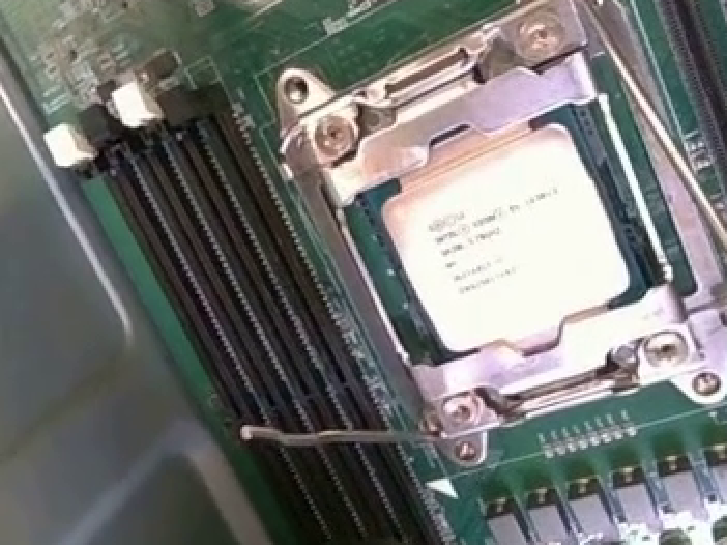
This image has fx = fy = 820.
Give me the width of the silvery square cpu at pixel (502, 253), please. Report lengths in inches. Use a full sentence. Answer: The span of the silvery square cpu at pixel (502, 253) from edge to edge is 1.7 inches.
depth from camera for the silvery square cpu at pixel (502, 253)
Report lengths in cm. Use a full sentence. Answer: The silvery square cpu at pixel (502, 253) appears at a camera distance of 17.0 centimetres.
